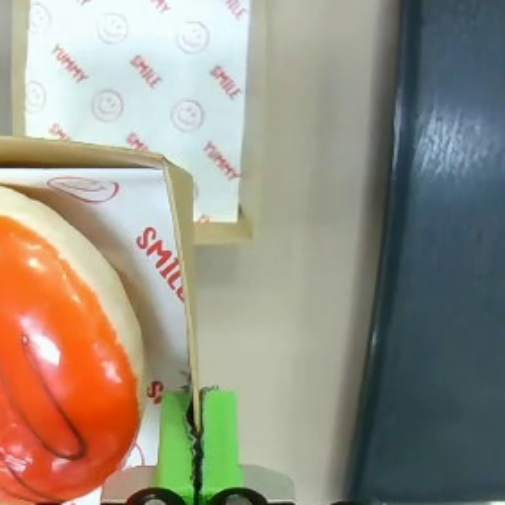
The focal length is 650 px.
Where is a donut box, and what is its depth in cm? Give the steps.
Location: (138, 59)
Edges: (14, 98), (262, 107)
Span in pixels = sqrt((262 - 14)**2 + (107 - 98)**2) = 248 px
Real span ~ 14.3 cm
Distance from the camera = focal length * real span / span in pixels = 650 * 14.3 / 248 = 37.5 cm
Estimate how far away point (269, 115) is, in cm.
35.6
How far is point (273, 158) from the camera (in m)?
0.36
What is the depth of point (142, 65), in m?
0.35
